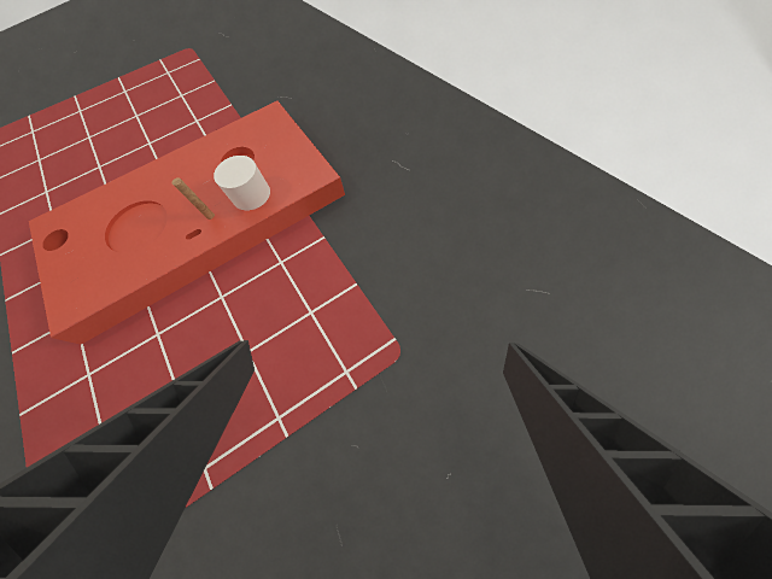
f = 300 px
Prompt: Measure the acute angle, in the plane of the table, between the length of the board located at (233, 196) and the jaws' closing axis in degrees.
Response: 34

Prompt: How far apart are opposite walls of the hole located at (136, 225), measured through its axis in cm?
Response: 5

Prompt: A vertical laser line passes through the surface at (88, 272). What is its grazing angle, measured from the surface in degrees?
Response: 90

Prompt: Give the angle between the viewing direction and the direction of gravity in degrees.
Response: 23

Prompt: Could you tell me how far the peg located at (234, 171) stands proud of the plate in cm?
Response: 2

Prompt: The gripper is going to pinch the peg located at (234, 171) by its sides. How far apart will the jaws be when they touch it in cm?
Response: 3

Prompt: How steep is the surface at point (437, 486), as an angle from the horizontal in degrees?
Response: 0

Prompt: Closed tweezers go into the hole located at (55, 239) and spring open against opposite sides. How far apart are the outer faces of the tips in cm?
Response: 2

